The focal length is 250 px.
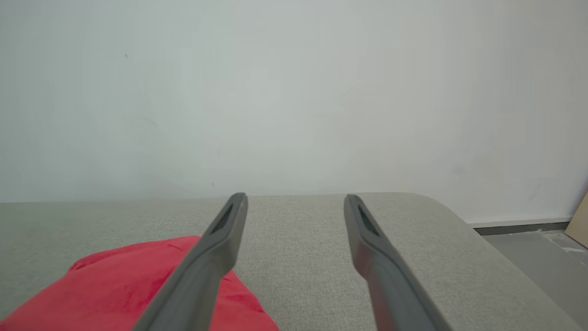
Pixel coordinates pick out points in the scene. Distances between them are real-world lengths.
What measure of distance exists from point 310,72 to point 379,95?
187 millimetres

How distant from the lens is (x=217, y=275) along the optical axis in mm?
77

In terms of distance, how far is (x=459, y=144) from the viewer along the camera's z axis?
695 mm

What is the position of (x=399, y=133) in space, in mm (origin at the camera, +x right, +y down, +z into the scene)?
(289, -86, 677)

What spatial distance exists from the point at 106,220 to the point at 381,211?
429mm

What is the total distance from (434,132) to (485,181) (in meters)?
0.26

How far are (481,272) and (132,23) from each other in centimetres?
78.8

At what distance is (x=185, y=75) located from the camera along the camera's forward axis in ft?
1.99

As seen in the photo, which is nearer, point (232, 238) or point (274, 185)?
point (232, 238)

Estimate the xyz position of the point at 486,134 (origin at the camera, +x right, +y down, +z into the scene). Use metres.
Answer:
(0.548, -0.089, 0.687)

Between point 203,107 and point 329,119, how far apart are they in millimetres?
319

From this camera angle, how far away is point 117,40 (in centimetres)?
57.5

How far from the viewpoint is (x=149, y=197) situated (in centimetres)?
71.3

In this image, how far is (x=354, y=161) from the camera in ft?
2.31

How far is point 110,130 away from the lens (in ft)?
2.11

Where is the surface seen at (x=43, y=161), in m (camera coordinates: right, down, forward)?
(-0.684, -0.013, 0.664)

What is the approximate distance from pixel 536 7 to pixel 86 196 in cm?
128.1

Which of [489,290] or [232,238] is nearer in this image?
[232,238]

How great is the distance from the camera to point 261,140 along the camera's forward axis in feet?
2.20

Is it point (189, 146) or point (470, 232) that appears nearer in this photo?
point (470, 232)

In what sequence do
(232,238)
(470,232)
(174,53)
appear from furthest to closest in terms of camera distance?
(174,53)
(470,232)
(232,238)

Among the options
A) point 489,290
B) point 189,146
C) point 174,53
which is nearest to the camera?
point 489,290

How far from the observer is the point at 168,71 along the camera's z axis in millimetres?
602
